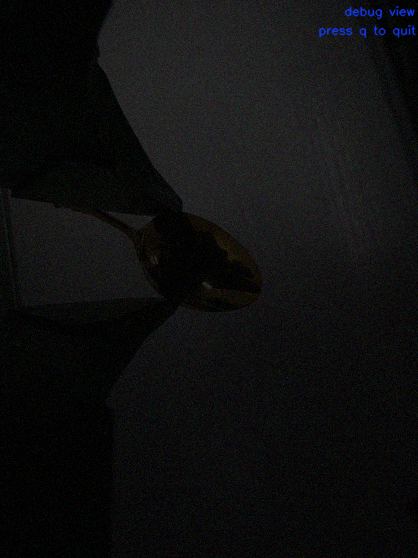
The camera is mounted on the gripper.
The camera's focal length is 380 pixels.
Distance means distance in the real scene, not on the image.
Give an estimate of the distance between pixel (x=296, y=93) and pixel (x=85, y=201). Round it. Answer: ~0.18 meters
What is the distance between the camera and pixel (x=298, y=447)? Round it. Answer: ~0.24 meters
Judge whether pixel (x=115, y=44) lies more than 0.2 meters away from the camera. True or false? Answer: true
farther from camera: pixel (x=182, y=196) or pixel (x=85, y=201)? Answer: pixel (x=182, y=196)
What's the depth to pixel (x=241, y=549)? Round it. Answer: ~0.25 meters
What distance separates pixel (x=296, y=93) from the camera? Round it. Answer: ~0.24 meters
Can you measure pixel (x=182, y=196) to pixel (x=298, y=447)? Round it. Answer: ~0.19 meters
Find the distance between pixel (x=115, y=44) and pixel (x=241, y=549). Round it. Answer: ~0.39 meters
